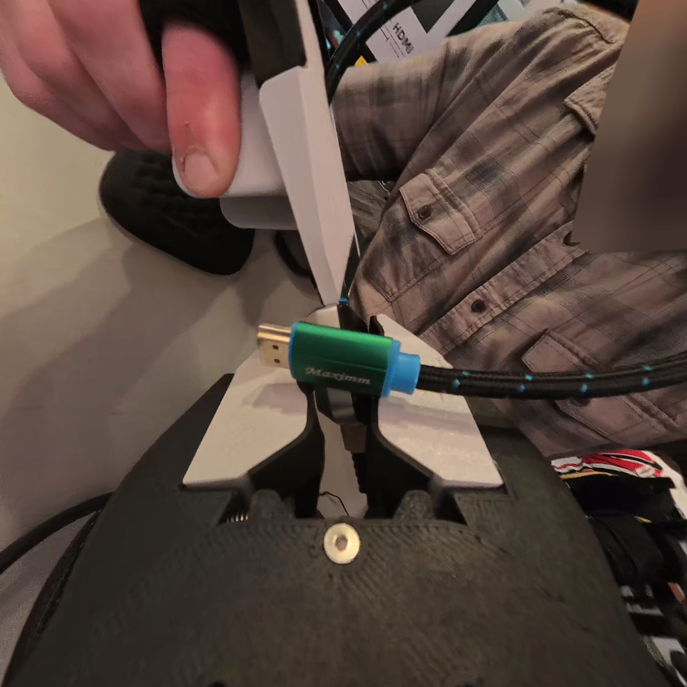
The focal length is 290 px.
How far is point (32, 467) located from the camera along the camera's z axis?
0.460 feet

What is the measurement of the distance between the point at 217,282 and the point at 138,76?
198 mm

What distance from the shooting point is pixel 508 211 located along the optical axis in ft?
0.876

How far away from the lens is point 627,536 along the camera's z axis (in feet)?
3.431

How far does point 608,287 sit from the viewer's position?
22.6 cm

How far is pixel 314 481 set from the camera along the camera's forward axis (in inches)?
9.63

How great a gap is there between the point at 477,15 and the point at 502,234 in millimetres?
444

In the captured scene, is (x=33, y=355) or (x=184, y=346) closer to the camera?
(x=33, y=355)

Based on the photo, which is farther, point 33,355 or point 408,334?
point 33,355

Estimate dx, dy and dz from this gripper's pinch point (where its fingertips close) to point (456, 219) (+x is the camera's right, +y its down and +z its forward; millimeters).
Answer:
(111, -111, 140)

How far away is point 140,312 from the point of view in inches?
8.24

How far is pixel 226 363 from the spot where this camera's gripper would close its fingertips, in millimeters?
141

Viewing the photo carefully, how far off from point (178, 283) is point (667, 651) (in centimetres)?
207.2

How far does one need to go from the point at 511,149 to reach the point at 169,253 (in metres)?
0.323

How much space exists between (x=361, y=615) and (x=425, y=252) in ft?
0.983

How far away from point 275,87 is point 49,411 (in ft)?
0.621

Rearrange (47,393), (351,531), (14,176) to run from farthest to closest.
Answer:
1. (14,176)
2. (47,393)
3. (351,531)

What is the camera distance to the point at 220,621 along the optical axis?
0.134 feet

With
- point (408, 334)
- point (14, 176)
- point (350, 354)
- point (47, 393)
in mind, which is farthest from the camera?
point (14, 176)

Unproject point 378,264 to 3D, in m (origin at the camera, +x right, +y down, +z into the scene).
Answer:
(0.039, -0.090, 0.329)

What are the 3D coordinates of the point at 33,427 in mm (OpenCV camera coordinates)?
(-157, 43, 146)

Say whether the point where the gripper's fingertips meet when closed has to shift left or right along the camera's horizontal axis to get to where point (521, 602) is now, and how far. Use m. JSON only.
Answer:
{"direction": "right", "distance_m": 0.026}

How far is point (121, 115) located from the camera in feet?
0.305

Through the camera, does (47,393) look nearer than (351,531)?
No

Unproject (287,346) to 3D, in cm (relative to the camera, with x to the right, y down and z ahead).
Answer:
(-1.6, 0.1, 8.2)

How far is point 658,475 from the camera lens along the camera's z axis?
1.209 m

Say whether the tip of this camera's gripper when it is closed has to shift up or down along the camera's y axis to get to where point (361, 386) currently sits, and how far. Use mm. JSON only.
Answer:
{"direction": "down", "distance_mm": 22}
